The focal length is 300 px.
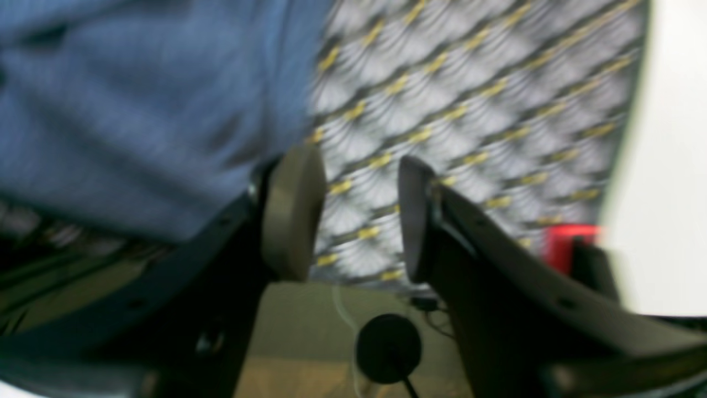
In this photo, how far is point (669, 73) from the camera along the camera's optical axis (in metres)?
0.194

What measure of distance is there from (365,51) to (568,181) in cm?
14.7

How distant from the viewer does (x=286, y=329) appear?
90.7 centimetres

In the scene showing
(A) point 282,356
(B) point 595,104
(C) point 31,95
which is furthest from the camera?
(A) point 282,356

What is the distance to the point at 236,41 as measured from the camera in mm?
151

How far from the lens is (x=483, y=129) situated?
175 millimetres

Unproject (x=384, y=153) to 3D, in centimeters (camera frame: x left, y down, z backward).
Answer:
(-1.7, -2.5, -16.8)

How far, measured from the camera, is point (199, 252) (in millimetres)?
69

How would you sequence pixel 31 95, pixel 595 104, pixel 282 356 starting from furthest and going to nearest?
pixel 282 356
pixel 595 104
pixel 31 95

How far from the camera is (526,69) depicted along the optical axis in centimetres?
17.6

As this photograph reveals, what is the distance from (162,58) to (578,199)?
0.818 ft

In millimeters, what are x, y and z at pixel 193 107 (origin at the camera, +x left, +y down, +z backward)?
(81, -46, -151)

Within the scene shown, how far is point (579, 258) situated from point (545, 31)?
0.136 metres

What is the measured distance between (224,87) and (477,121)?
0.455 ft

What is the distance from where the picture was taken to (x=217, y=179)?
154mm

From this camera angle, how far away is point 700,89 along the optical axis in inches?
7.85

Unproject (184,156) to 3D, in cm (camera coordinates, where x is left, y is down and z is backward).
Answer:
(8.5, -2.2, -15.2)

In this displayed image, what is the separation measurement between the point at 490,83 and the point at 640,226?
0.475 ft

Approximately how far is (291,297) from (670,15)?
91.6cm

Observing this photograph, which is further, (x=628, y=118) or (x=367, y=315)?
(x=367, y=315)

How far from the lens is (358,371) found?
94.6 cm

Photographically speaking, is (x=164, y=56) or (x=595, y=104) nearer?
(x=164, y=56)
